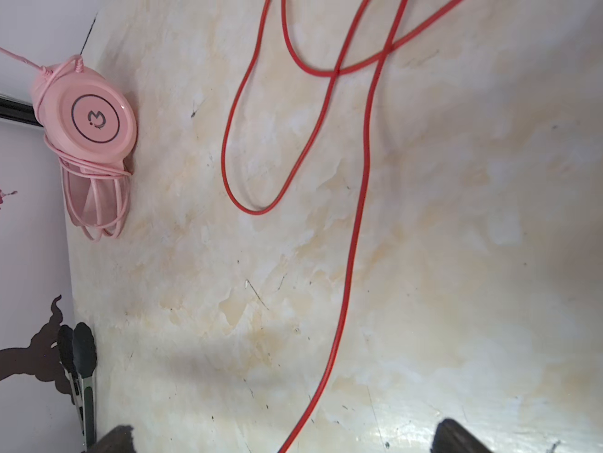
I'm aiming for the pink headphones at [84, 133]: left or right from here? Answer 'absent' if you can't see it. left
